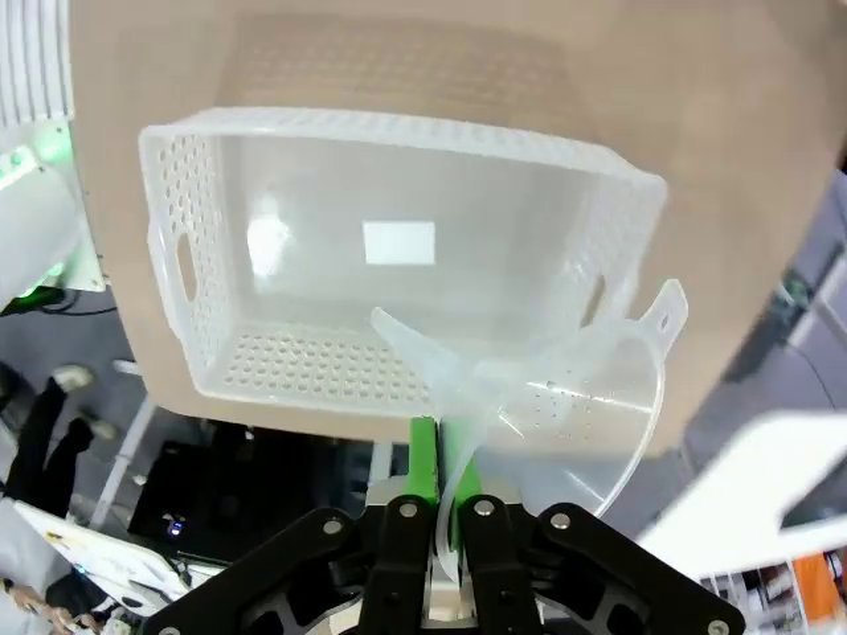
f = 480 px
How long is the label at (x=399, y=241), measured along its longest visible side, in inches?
Roughly 2.0 in
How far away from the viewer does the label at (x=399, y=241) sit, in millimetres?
Roughly 341 mm
